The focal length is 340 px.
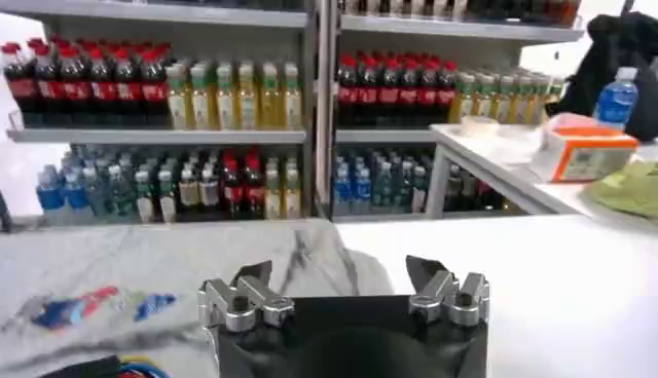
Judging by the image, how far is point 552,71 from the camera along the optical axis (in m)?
1.400

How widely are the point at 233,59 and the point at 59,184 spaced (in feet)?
2.485

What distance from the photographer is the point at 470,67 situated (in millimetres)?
1493

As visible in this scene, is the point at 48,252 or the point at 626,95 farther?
the point at 626,95

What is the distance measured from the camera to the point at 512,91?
1.238 meters

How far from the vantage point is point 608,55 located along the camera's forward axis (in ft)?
3.159

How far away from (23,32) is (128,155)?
62.2 centimetres

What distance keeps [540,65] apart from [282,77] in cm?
117.0

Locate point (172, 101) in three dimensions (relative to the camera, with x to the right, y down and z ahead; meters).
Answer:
(-0.505, -0.295, 1.062)

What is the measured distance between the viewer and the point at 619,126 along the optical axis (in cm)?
75.3

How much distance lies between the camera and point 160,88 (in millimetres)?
1052

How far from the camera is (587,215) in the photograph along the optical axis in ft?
1.739

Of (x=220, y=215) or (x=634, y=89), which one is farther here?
(x=220, y=215)

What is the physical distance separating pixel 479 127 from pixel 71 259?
0.940 metres

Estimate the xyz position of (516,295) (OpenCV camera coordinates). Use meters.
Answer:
(0.188, 0.103, 0.346)

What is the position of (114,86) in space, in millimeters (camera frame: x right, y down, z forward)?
(-663, -329, 1022)

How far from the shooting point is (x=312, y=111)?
104.8cm

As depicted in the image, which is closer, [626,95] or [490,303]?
[490,303]

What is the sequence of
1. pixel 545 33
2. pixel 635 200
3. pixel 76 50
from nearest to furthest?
pixel 635 200 → pixel 76 50 → pixel 545 33

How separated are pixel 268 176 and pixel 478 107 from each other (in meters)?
0.799

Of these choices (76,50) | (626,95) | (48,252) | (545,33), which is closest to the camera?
(48,252)

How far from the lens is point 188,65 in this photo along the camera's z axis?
1106 mm

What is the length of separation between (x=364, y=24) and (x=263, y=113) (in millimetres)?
424
